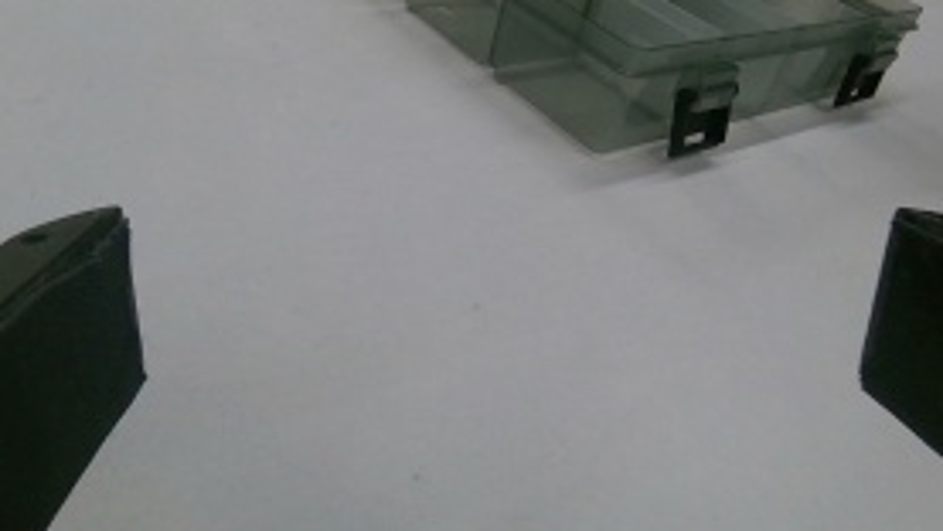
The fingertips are 2.5 inches off the table.
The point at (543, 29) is 1.2 inches above the table.
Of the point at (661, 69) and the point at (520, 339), the point at (520, 339) is lower.
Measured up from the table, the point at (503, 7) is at 1.2 inches.
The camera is 5.2 inches above the table.
